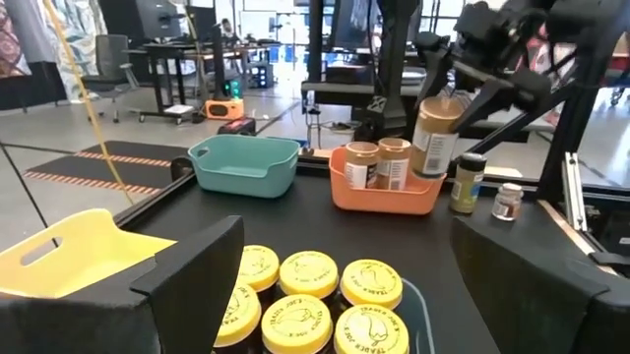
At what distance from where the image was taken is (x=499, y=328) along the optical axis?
8.3cm

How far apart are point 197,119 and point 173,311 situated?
4620mm

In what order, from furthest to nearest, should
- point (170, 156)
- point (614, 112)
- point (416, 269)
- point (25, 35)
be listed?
point (614, 112), point (25, 35), point (170, 156), point (416, 269)

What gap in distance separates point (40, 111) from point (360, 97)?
17.925 ft

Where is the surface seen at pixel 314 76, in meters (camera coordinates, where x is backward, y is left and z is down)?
(-1.091, 0.011, -0.355)

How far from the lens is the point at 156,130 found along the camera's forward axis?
12.862 feet

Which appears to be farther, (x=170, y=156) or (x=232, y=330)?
(x=170, y=156)

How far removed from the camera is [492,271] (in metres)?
0.08

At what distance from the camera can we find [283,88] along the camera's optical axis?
208.09 inches

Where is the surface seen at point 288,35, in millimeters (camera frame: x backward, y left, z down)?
(-4987, 451, -2262)

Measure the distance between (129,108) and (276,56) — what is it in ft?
7.60

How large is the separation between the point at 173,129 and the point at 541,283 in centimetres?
438.2

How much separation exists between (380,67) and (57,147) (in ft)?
12.61

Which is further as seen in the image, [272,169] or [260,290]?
[272,169]

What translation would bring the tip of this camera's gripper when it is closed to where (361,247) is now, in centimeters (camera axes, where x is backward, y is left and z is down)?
(-37.8, -5.7, 8.4)

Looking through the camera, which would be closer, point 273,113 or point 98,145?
point 98,145

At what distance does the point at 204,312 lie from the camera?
7.9cm

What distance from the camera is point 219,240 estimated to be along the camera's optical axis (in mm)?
86

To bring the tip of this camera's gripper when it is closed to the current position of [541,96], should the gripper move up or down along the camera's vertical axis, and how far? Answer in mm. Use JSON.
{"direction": "up", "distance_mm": 116}

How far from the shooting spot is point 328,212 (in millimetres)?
580

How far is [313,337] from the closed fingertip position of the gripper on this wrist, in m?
0.13

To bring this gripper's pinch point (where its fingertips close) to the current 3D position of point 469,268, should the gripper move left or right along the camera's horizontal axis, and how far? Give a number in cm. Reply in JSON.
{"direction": "right", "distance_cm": 3.5}

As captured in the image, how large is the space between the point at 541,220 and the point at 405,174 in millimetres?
260

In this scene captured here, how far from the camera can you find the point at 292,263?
0.28m

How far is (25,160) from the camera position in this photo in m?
2.88

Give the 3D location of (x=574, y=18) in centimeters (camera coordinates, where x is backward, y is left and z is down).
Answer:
(-36.0, -29.3, -18.5)

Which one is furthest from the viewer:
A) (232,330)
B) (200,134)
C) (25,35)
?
(25,35)
